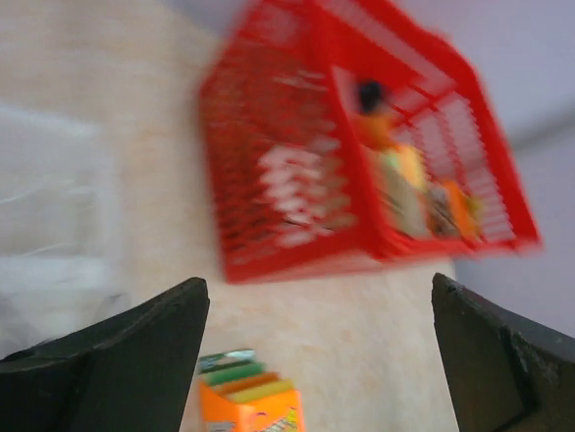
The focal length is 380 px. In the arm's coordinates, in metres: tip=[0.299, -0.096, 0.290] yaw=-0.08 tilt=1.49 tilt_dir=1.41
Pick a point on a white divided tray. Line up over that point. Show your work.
White divided tray: pixel (60, 277)
Where the gripper would land: (92, 388)
Offset right in the image ≈ -0.062 m
Offset up in the image ≈ 0.049 m
Image right, in the arm's axes = (cos(yaw), sin(yaw)) = (cos(-0.08), sin(-0.08)) = (0.997, -0.080)
Image up, in the arm's axes = (-sin(yaw), cos(yaw)) = (0.080, 0.997)
Move = offset right × image right + offset up × image up = -0.062 × (0.997, -0.080) + 0.049 × (0.080, 0.997) = (-0.058, 0.054) m
Target = tip + move = (0.299, -0.096) + (-0.058, 0.054) = (0.241, -0.042) m
Length of the move = √((-0.058)² + 0.054²) = 0.079 m
Lined up already (within 0.02 m)? 0.079 ≥ 0.02, so no
